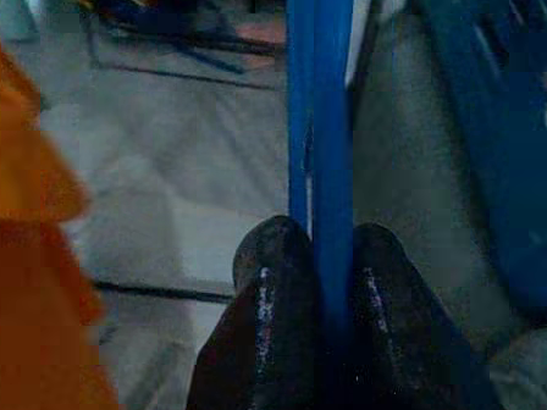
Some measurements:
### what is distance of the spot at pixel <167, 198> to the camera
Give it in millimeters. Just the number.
907

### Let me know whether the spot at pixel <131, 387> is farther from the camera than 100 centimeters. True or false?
false

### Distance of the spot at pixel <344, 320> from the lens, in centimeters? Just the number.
7.1

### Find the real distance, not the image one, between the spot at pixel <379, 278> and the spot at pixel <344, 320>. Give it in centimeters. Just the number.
0.8

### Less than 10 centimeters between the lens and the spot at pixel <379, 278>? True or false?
true

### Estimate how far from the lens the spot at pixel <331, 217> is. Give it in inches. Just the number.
2.9

